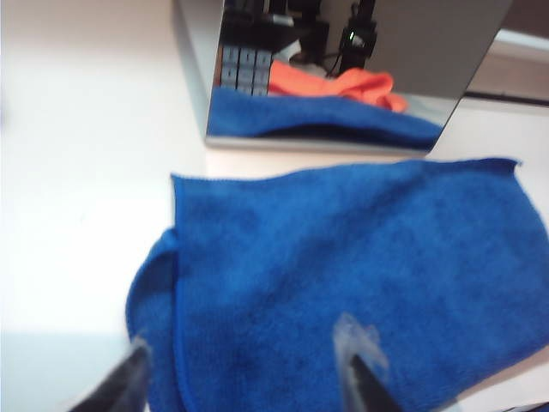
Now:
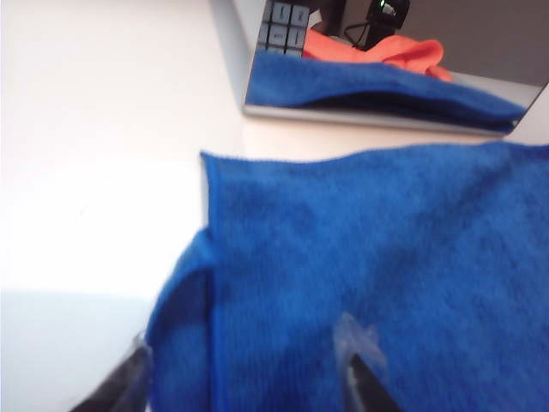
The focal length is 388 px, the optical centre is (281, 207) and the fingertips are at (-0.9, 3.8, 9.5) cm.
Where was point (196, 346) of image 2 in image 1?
[164, 306]
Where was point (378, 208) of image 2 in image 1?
[304, 211]
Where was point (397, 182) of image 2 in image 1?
[321, 192]
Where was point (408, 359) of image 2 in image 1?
[322, 315]
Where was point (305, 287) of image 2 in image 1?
[246, 266]
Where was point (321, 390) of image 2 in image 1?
[252, 332]
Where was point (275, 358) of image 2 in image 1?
[219, 311]
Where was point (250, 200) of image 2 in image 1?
[207, 208]
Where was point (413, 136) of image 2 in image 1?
[347, 157]
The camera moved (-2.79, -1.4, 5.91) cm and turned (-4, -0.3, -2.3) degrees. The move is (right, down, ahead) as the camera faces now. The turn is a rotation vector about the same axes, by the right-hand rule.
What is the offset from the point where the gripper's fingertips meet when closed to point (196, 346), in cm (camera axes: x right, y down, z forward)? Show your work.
In image 1: (164, 306)
Lens distortion: small
Corrected for the turn = (164, 306) rotated by (4, 0.3, 2.3) degrees = (165, 273)
Disparity in y = 273 - 346 = -73 px
Pixels from centre = 273 - 207 = 66 px
Depth = (focal length * move down - pixels from centre * move ahead) / disparity = (388 * (-1.4) - 66 * 5.91) / (-73) = (-543.2 - 390.06) / (-73) = -933.26 / (-73) = 12.8 cm
Right of the camera = (x - centre x) * depth / focal length = (196 - 281) * 12.8 / 388 = -2.8 cm
Down from the camera = (y - centre y) * depth / focal length = (346 - 207) * 12.8 / 388 = 4.6 cm
Offset = (right, down, depth) - fingertips = (-2.8, 4.6, 12.8) - (-0.9, 3.8, 9.5) = (-1.9, 0.8, 3.3) cm
Would the fingertips close on that exact spot? no
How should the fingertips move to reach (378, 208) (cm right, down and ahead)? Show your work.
In image 1: (304, 211)
Lens distortion: small
Corrected for the turn = (304, 211) rotated by (4, 0.3, 2.3) degrees = (306, 185)
Disparity in x = 306 - 378 = -72 px
Pixels from centre = 306 - 281 = 25 px
Depth = (focal length * move right - pixels from centre * move ahead) / disparity = (388 * (-2.79) - 25 * 5.91) / (-72) = (-1082.52 - 147.75) / (-72) = -1230.27 / (-72) = 17.1 cm
Right of the camera = (x - centre x) * depth / focal length = (378 - 281) * 17.1 / 388 = 4.3 cm
Down from the camera = (y - centre y) * depth / focal length = (208 - 207) * 17.1 / 388 = 0.0 cm
Offset = (right, down, depth) - fingertips = (4.3, 0.0, 17.1) - (-0.9, 3.8, 9.5) = (5.2, -3.8, 7.6) cm
Would the fingertips close on that exact spot? no
